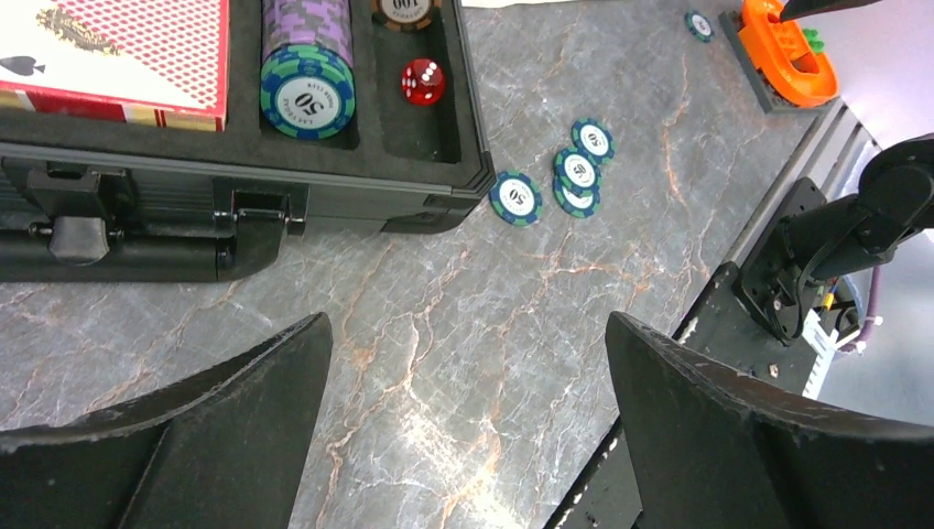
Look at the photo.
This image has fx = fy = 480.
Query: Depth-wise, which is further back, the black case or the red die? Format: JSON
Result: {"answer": "red die"}
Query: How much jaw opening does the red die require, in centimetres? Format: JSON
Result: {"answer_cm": 2.3}
